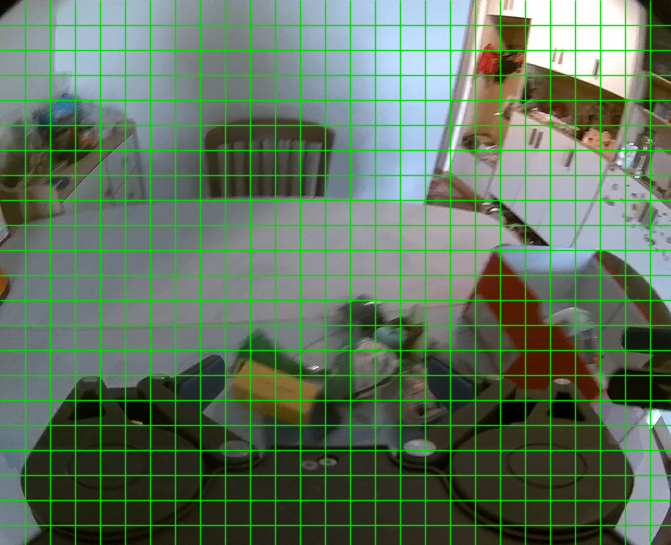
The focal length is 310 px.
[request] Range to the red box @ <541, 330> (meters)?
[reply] 0.262 m
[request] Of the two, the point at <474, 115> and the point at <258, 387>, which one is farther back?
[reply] the point at <474, 115>
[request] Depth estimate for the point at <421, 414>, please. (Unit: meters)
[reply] 0.264 m
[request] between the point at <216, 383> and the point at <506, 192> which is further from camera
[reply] the point at <506, 192>
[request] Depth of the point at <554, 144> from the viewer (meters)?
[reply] 1.651 m
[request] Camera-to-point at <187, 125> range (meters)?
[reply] 0.969 m
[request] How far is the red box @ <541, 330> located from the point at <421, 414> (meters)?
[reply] 0.149 m
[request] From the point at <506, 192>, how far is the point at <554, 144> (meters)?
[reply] 0.653 m
